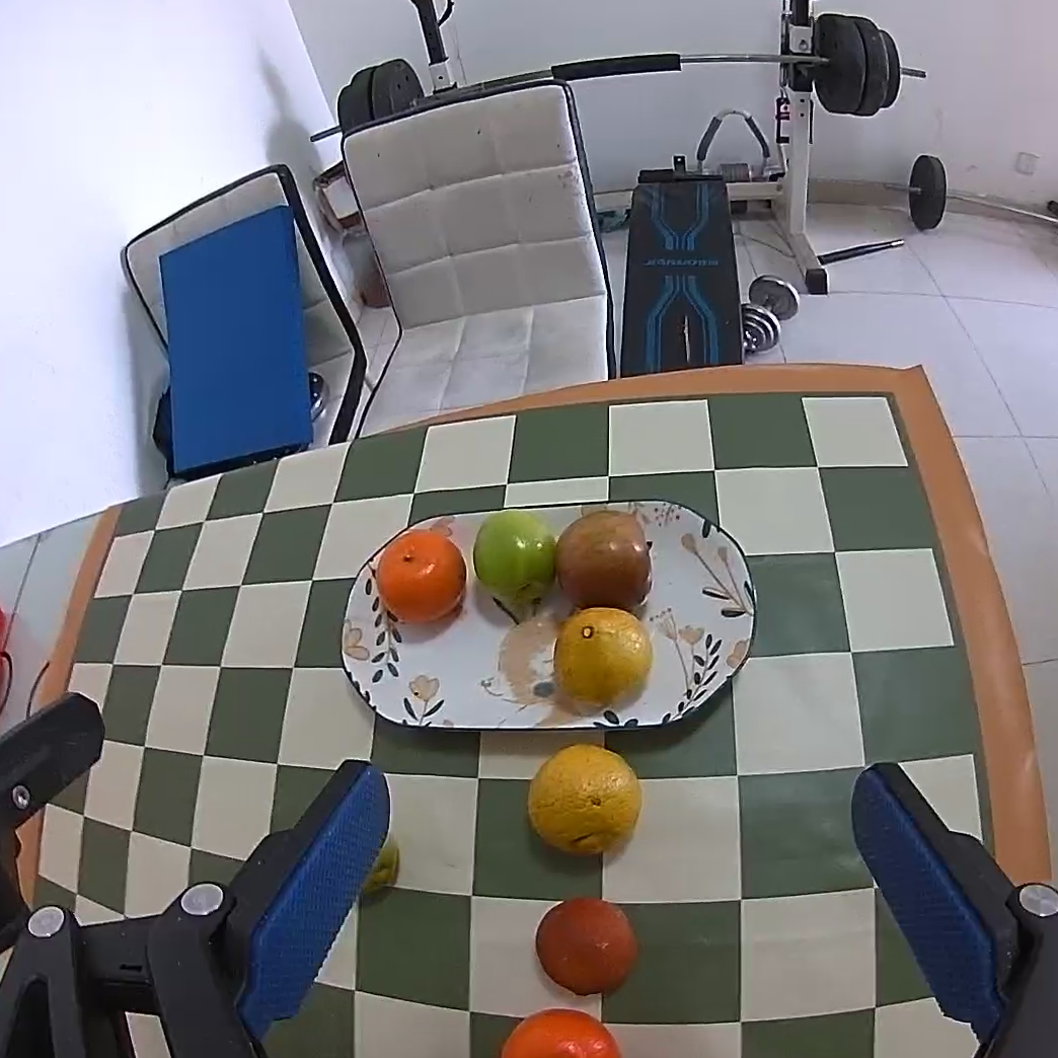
How wide is the green apple at (512,554), for grasping purposes, in cm? Roughly is fine.
Answer: 5
Q: distance between the floral white plate at (478,669) and the green apple at (512,554), in cm? Roughly is fine.
Answer: 8
From this vantage point, how far off is the green apple at (512,554), in cm? Roughly is fine.
Answer: 38
